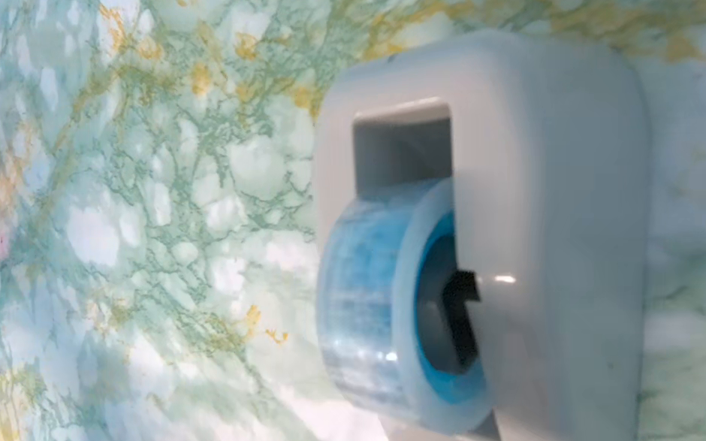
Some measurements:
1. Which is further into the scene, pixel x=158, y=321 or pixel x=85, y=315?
pixel x=85, y=315
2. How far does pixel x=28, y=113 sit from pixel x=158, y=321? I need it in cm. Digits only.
21.1
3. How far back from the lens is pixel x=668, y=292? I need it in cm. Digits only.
11.3
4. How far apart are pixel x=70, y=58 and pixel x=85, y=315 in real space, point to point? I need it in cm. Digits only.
15.6
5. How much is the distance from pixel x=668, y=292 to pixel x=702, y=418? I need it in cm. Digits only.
2.6
